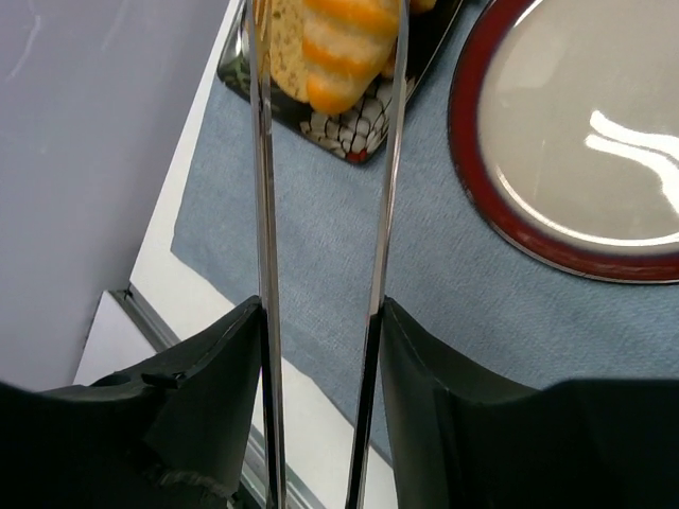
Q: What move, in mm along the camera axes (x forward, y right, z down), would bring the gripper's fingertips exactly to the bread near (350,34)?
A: (95, 13, -151)
